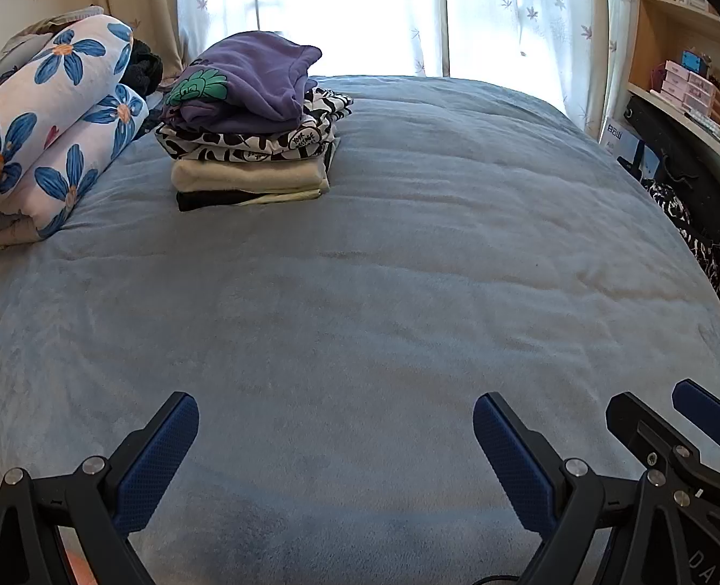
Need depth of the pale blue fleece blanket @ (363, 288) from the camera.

38.9cm

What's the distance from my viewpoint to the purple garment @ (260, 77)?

47.6cm

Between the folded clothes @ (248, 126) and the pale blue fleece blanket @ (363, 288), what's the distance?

32.1cm

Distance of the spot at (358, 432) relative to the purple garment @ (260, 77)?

56.5cm

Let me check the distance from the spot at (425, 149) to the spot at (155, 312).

60.8cm

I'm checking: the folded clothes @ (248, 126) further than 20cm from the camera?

yes

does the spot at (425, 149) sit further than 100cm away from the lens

no

